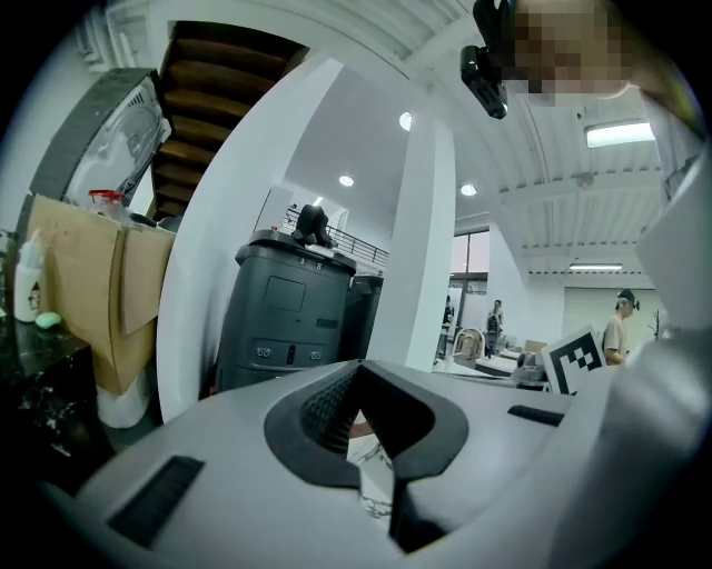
Question: What's the camera depth reading for the spot at (325, 243) (meters)?
Answer: Approximately 0.82 m.

Question: Is the spot at (337, 138) more in the foreground than the spot at (322, 345)? Reply YES or NO.
Answer: NO.

Question: Estimate the extra distance from the camera to the spot at (259, 196) compared with the spot at (332, 275). In meters, please.
Answer: Approximately 0.48 m.

Question: How far does the spot at (362, 136) lie from the point of view of this shot (meters)?
Answer: Approximately 3.87 m.

Question: Compute the depth of the spot at (458, 315) in camera coordinates. In meters, please.
Answer: Approximately 5.46 m.

